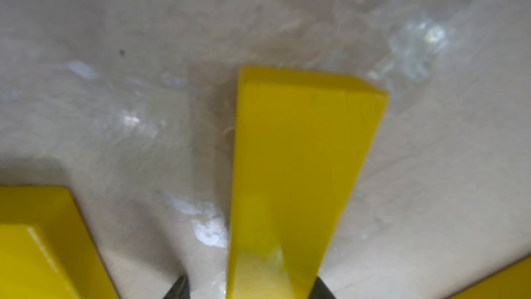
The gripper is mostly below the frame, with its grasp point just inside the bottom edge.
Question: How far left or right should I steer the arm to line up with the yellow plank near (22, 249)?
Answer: Probably 61 mm left.

